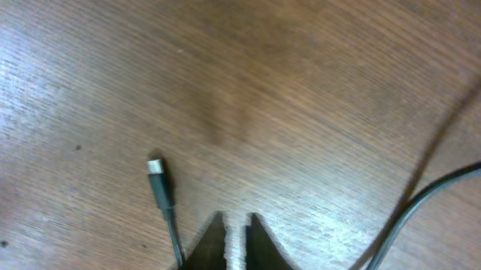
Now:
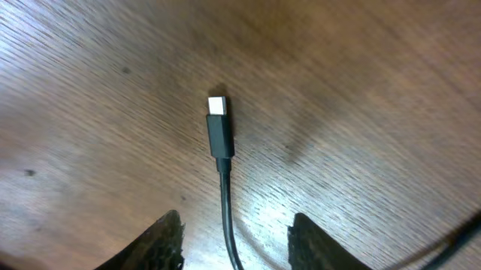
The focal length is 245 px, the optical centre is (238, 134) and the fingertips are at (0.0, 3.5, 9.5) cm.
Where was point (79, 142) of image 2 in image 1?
[46, 210]
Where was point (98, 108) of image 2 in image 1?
[60, 180]
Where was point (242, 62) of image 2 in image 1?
[168, 130]
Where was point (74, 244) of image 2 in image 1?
out of view
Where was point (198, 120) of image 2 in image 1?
[143, 179]
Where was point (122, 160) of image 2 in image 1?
[85, 220]
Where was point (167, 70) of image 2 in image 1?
[111, 143]
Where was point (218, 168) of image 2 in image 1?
[164, 216]
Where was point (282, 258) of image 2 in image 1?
out of view
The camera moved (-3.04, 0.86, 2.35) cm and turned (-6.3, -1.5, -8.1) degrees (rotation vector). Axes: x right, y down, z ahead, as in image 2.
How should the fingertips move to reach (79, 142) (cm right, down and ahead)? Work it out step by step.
Same point in image 1: (46, 210)
Lens distortion: small
Corrected for the turn = (46, 210) rotated by (6.3, 1.5, 8.1) degrees = (54, 154)
Shift in x = 54 − 79 = -25 px
Pixels from centre = 54 − 238 = -184 px
Depth = (focal length × move right − pixels from centre × move ahead) ÷ shift = (245 × (-3.04) − (-184) × 2.35) ÷ (-25) = (-744.8 − (-432.4)) ÷ (-25) = -312.4 ÷ (-25) = 12.5 cm
Right of the camera = (x − centre x) × depth ÷ focal length = (79 − 238) × 12.5 ÷ 245 = -8.1 cm
Down from the camera = (y − centre y) × depth ÷ focal length = (142 − 134) × 12.5 ÷ 245 = 0.4 cm
From the fingertips = (right, down, depth) − fingertips = (-8.1, 0.4, 12.5) − (0.0, 3.5, 9.5) = (-8.1, -3.1, 3.0) cm
Between the fingers? no
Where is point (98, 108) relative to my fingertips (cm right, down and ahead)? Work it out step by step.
Same point in image 1: (60, 180)
Lens distortion: small
Corrected for the turn = (60, 180) rotated by (6.3, 1.5, 8.1) degrees = (68, 128)
Shift in x = 68 − 98 = -30 px
Pixels from centre = 68 − 238 = -170 px
Depth = (focal length × move right − pixels from centre × move ahead) ÷ shift = (245 × (-3.04) − (-170) × 2.35) ÷ (-30) = (-744.8 − (-399.5)) ÷ (-30) = -345.3 ÷ (-30) = 11.5 cm
Right of the camera = (x − centre x) × depth ÷ focal length = (98 − 238) × 11.5 ÷ 245 = -6.6 cm
Down from the camera = (y − centre y) × depth ÷ focal length = (108 − 134) × 11.5 ÷ 245 = -1.2 cm
From the fingertips = (right, down, depth) − fingertips = (-6.6, -1.2, 11.5) − (0.0, 3.5, 9.5) = (-6.6, -4.7, 2.0) cm
Between the fingers? no
